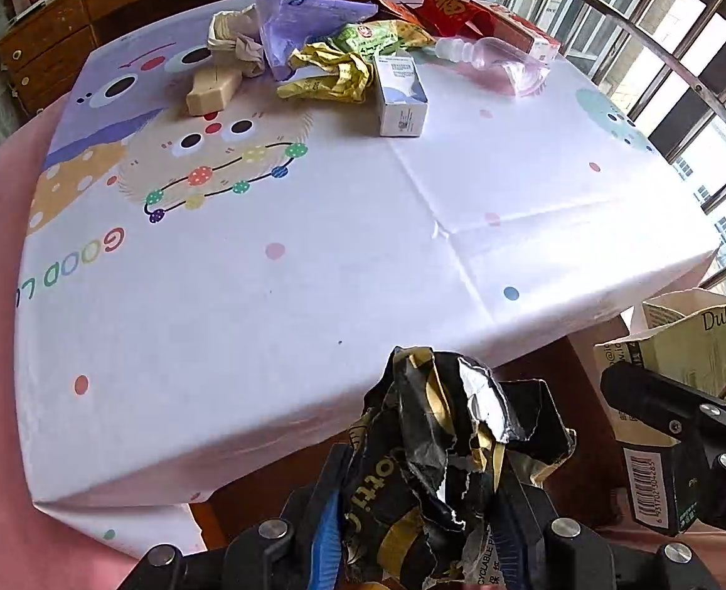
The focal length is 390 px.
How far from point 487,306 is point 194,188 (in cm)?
20.1

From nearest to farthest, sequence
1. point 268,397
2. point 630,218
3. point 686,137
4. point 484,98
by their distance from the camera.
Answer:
point 268,397, point 630,218, point 484,98, point 686,137

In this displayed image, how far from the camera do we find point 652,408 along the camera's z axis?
0.10 metres

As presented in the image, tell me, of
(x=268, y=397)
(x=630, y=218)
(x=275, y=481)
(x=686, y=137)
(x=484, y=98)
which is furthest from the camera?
(x=275, y=481)

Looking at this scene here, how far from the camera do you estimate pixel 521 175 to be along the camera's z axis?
0.857ft

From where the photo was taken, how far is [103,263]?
0.688 ft

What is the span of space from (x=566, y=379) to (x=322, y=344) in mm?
838

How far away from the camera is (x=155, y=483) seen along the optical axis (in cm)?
17.1

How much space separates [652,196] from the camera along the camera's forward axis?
0.28 m

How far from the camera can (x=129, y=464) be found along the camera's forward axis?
0.16 meters

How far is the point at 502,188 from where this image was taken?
0.828 feet

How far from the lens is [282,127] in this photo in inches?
10.56

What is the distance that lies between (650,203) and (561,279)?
0.526 feet

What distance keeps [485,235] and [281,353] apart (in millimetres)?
139

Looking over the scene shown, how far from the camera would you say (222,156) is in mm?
252

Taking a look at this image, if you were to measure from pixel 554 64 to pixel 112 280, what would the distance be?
0.50m

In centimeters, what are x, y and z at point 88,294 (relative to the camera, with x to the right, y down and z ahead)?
(-17.4, -0.9, 20.0)

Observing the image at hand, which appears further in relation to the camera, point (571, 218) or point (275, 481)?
point (275, 481)

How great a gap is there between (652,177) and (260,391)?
1.275ft

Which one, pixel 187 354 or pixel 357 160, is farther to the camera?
pixel 357 160

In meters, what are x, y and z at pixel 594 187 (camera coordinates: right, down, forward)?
(0.183, -0.095, 0.267)

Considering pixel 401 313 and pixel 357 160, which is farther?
pixel 357 160

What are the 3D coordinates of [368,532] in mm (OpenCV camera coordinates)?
(0, 53, 76)
